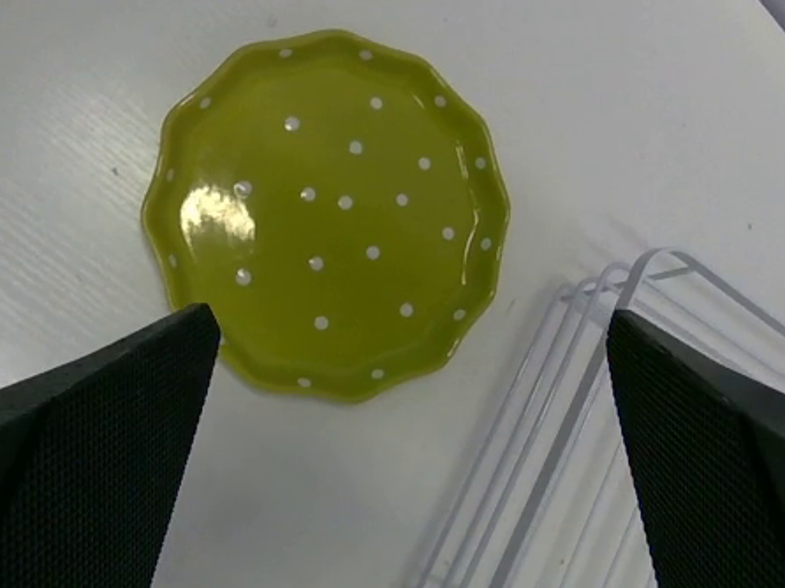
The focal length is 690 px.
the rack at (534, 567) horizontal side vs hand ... right
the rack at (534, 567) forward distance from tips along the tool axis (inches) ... 1.1
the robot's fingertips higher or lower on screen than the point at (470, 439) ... higher
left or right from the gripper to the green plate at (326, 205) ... left
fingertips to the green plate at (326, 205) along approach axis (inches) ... 6.6
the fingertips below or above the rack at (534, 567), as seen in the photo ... above
